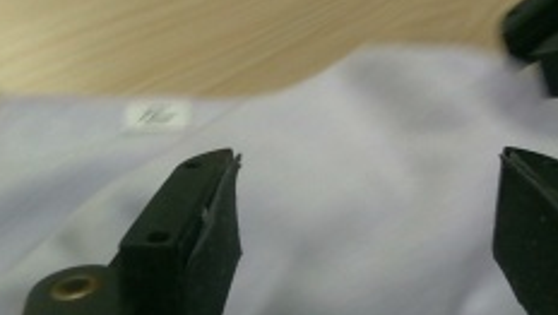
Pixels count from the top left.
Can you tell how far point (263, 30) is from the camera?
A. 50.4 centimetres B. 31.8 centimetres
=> B.
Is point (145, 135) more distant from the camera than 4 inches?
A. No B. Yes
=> B.
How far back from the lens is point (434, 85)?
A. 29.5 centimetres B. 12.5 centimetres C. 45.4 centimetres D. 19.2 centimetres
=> A.
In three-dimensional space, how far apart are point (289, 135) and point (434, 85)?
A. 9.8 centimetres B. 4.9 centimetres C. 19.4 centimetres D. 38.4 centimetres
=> A.
